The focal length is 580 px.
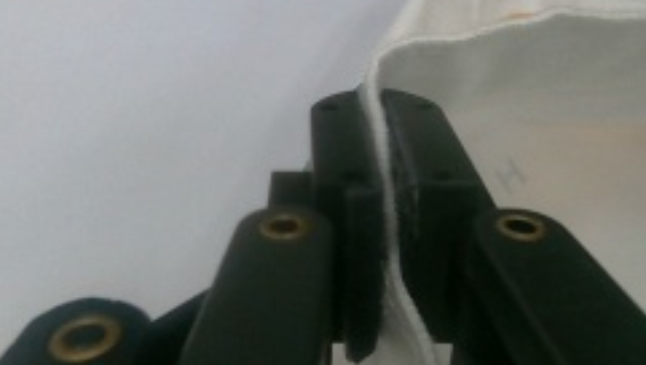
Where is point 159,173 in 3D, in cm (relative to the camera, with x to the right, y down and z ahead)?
(-6.3, -0.3, 22.4)

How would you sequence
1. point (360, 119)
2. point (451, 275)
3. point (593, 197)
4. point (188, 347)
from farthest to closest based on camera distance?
point (593, 197), point (360, 119), point (451, 275), point (188, 347)

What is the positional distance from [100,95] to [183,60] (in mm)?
38

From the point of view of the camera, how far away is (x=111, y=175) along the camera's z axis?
0.224m

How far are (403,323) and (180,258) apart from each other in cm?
13.0

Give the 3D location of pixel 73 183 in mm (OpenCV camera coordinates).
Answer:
(-95, 1, 222)

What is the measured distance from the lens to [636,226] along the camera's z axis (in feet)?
0.618

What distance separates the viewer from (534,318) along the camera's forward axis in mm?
63

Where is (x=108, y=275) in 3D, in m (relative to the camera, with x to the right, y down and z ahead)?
(-0.074, 0.032, 0.202)

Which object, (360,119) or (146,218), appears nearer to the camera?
(360,119)

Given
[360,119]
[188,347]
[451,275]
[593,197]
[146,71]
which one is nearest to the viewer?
[188,347]

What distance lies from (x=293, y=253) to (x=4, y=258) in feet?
0.558

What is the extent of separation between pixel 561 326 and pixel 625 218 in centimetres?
14.8

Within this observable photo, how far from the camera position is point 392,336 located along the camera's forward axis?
90mm

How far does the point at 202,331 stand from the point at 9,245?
17.7cm

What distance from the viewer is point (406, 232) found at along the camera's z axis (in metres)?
0.090

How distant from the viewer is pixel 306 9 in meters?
0.272

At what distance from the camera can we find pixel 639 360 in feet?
0.184

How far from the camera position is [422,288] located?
89mm

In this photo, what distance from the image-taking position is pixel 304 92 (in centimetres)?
24.4

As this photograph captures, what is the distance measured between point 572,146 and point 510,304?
0.480 feet

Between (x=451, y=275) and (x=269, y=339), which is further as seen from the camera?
(x=451, y=275)

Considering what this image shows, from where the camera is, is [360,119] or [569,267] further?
[360,119]
